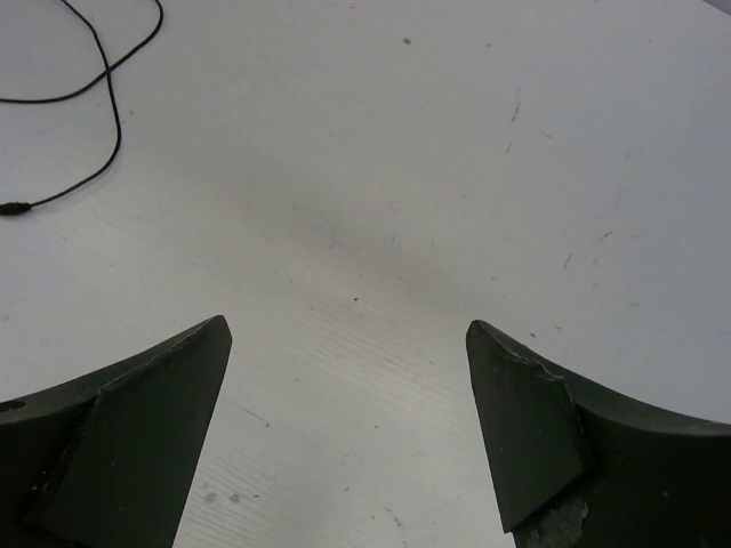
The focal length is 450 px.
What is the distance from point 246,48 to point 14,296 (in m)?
0.249

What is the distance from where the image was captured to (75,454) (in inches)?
2.83

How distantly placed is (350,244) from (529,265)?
0.456 ft

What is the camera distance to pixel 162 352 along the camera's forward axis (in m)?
0.109

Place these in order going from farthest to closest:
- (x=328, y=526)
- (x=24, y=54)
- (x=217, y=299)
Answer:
1. (x=24, y=54)
2. (x=217, y=299)
3. (x=328, y=526)

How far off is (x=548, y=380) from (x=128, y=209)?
31.2 cm

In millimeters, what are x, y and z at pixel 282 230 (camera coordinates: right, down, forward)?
(-61, -37, 326)

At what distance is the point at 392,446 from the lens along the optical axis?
299 millimetres

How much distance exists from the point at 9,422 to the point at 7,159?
340 mm

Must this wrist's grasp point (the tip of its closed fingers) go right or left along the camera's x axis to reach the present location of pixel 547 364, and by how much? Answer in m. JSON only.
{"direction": "right", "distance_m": 0.050}

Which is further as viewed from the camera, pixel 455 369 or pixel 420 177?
pixel 420 177

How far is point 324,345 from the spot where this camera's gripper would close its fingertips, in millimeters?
165

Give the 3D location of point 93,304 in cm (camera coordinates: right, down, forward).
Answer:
(-18.3, 1.6, 29.7)

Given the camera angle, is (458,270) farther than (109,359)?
Yes

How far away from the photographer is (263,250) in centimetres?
32.0

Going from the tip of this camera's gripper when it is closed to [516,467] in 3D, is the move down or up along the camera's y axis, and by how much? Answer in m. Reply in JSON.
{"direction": "down", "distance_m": 0.027}

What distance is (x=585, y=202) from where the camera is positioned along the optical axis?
1.191ft

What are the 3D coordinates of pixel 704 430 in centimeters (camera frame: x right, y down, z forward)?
(4.6, 2.0, 6.0)

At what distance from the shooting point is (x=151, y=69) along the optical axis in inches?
13.51

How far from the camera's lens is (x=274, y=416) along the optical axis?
0.967 ft

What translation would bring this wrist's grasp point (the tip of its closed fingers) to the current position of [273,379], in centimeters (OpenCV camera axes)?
(-5.6, 5.0, 15.1)

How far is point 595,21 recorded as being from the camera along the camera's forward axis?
0.410 metres

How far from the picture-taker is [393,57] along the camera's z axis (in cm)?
37.3

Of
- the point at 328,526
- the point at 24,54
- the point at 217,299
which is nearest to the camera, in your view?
the point at 328,526

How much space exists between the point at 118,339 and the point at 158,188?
0.360 ft

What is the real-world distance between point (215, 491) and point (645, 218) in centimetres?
38.5
